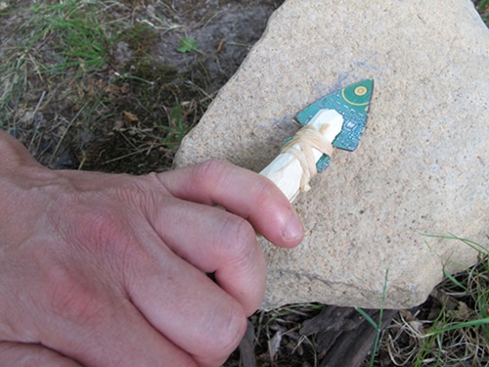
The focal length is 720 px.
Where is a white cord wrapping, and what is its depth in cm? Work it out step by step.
Location: (306, 151)
Endpoints: (300, 190), (313, 126)
Size in the image = sqrt((313 - 300)**2 + (190 - 126)**2) = 65 px
Physical size ~ 2.6 cm
Depth = focal length * physical size / size in the image = 720 * 2.6 / 65 = 28.8 cm
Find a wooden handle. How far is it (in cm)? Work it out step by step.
Location: (304, 154)
Endpoints: (279, 187), (336, 112)
Size in the image = sqrt((336 - 279)**2 + (187 - 112)**2) = 94 px
Physical size ~ 3.8 cm
Depth = focal length * physical size / size in the image = 720 * 3.8 / 94 = 29.1 cm
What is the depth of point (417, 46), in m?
0.330
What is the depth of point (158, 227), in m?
0.251
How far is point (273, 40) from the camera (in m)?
0.338
